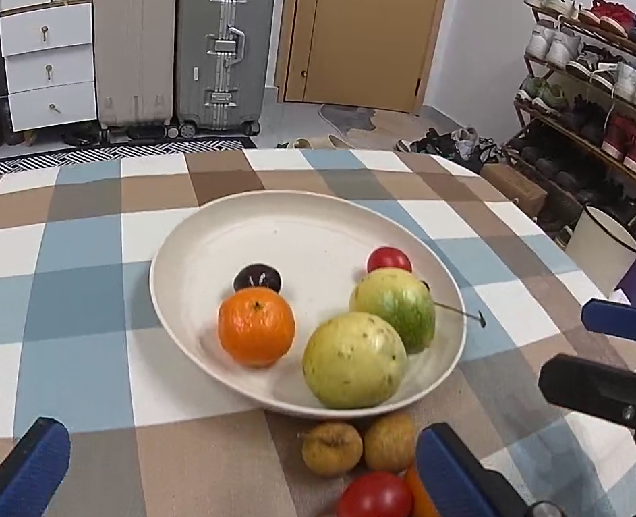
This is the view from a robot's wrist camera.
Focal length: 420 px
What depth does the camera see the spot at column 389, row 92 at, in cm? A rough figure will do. The camera is 297cm from the spot at column 389, row 92.
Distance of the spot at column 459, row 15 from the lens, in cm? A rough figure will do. The spot at column 459, row 15 sits about 265cm away.
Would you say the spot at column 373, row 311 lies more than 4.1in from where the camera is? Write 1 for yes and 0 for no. 1
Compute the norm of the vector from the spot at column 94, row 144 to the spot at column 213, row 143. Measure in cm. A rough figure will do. Around 53cm.
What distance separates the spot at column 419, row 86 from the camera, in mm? Maybe 3033mm.
